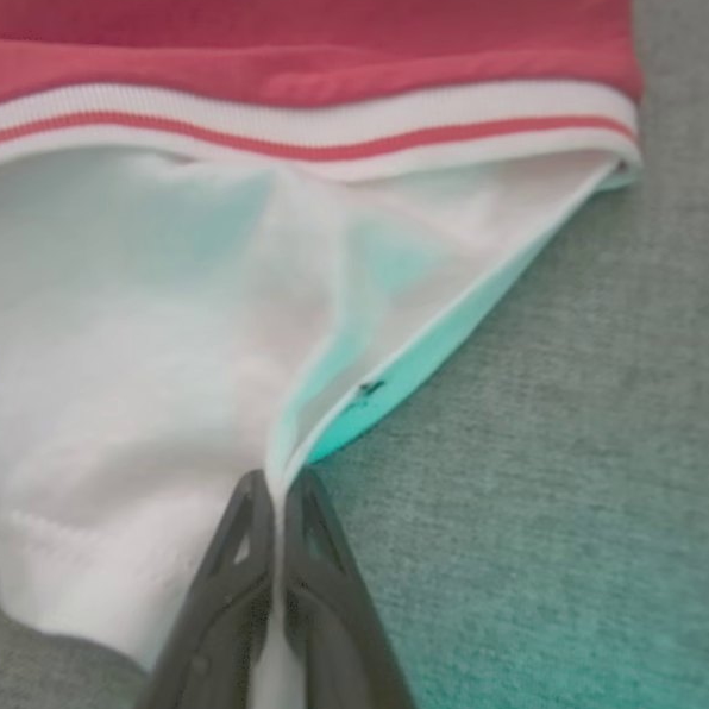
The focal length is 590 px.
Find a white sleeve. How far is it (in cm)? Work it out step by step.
Location: (80, 369)
Endpoints: (44, 154), (342, 442)
Size in pixels = √((342 − 44)² + (442 − 154)²) = 414 px
Physical size ≈ 7.1 cm
Depth = focal length × physical size ÷ size in pixels = 590 × 7.1 ÷ 414 = 10.1 cm
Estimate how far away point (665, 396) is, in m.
0.093
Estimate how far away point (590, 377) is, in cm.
9.5
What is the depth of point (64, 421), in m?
0.100
